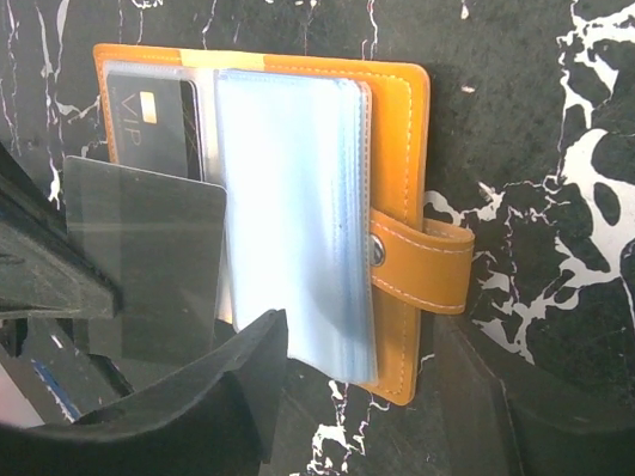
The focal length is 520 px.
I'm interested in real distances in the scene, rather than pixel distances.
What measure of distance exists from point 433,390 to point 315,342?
0.133 ft

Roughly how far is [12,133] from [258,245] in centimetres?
21.5

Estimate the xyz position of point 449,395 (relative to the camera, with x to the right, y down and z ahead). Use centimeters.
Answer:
(3.1, 3.7, 11.8)

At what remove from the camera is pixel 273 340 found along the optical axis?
0.413 feet

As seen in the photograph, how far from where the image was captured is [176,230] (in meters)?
0.189

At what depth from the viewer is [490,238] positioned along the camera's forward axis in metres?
0.133

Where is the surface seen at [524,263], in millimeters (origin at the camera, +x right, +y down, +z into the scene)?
(53, 7, 128)

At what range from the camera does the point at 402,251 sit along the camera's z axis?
0.131 metres

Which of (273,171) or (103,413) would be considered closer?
(103,413)

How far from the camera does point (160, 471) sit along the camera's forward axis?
2.33 inches

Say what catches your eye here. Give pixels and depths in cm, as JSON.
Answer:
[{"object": "card", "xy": [146, 260], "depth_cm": 19.5}]

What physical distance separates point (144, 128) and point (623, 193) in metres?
0.164

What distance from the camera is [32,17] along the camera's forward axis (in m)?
0.258

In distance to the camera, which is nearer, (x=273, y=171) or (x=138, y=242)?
(x=273, y=171)

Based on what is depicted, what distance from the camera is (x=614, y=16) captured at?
10.1cm

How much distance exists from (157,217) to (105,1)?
0.095m

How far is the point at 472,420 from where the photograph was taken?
0.091m

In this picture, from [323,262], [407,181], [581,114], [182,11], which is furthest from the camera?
[182,11]
